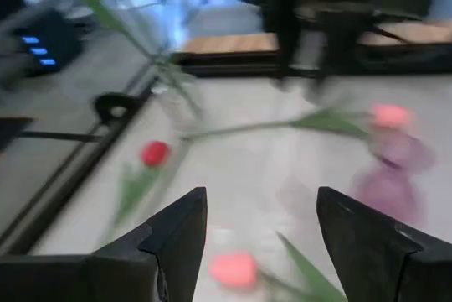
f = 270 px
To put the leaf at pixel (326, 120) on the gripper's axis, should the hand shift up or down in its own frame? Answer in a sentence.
Go down.
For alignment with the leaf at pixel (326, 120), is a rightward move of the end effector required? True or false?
true
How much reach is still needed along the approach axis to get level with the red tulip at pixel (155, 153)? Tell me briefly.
Estimated 28.7 cm.
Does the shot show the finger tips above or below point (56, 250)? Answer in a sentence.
In the shot, the finger tips are above point (56, 250).
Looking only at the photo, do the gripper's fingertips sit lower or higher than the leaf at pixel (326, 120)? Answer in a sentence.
In the photo, the gripper's fingertips appear lower than the leaf at pixel (326, 120).
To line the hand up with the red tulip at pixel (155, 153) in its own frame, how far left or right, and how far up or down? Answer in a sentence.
Shift 13.5 cm left and 8.5 cm down.
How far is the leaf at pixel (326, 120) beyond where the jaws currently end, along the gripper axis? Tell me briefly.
28.7 cm along the approach axis.
